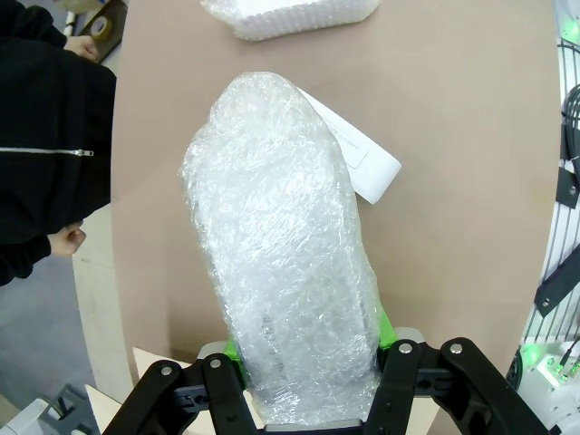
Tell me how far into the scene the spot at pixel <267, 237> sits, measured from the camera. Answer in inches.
3.8
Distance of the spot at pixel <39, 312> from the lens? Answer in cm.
173.6
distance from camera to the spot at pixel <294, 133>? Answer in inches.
3.7
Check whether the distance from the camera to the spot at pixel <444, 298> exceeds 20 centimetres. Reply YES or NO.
YES
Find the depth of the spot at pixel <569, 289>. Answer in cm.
45.0
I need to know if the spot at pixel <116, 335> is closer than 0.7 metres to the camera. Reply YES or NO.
NO
